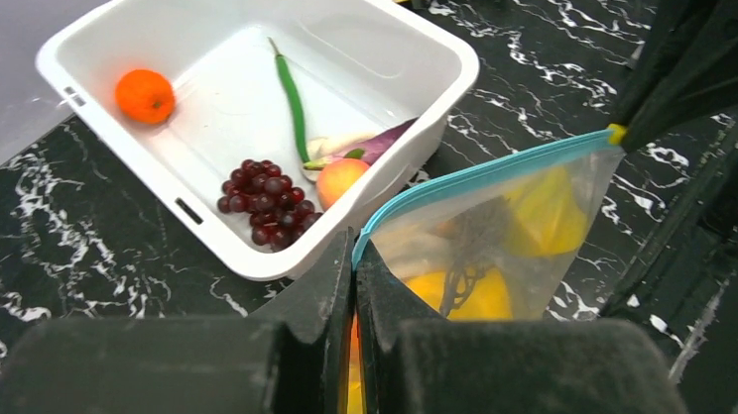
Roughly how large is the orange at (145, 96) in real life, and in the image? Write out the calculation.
Physical size ≈ 7.2 cm
Opposite edges: (145, 69), (145, 123)
Apparent size = 123 - 69 = 54 px
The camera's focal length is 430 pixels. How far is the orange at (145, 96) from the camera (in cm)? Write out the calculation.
Depth = focal length · physical size / apparent size = 430 · 7.2 / 54 = 57.3 cm
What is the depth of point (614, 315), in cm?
44.4
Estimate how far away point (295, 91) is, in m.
0.600
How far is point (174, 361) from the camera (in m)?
0.032
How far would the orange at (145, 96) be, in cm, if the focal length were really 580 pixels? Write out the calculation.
Depth = focal length · physical size / apparent size = 580 · 7.2 / 54 = 77.3 cm
